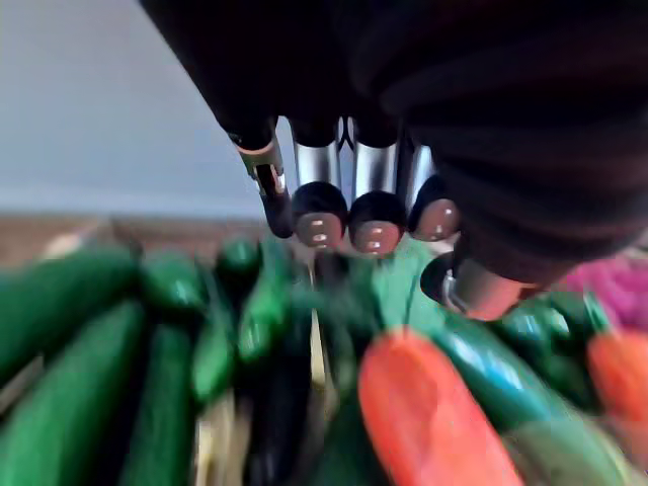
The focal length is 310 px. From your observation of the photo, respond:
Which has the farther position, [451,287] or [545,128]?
[451,287]

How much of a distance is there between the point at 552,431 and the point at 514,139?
0.088 metres

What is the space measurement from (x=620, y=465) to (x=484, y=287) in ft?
0.206

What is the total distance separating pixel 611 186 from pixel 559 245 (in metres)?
0.014

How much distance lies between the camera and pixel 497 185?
5.2 centimetres

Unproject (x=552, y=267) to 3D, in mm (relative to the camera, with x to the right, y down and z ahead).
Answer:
(44, 3, 61)

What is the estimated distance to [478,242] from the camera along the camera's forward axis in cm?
6.7

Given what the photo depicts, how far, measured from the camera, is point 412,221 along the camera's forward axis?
0.101 m

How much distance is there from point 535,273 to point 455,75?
45mm

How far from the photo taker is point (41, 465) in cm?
6.7

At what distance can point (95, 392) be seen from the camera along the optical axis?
83 mm

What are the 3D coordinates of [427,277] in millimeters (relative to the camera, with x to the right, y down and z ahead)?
(31, 8, 98)

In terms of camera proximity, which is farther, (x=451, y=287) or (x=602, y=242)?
(x=451, y=287)

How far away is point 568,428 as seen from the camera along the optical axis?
0.287 feet

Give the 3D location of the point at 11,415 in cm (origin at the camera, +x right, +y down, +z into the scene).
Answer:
(-7.5, 3.8, 7.0)

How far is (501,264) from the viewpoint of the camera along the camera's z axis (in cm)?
6.8

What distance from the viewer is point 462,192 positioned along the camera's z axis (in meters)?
0.058

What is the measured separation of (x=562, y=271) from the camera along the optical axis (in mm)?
63

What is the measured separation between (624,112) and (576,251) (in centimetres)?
2.7

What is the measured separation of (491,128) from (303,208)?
6.6 cm

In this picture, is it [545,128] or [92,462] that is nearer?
[545,128]
